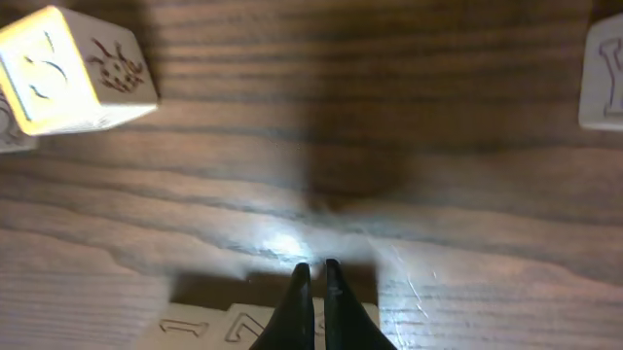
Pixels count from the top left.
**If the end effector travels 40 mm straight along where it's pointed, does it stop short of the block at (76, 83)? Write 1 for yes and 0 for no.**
0

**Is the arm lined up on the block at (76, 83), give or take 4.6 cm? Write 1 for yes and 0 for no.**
0

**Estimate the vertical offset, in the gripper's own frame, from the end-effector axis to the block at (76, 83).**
up 57 mm

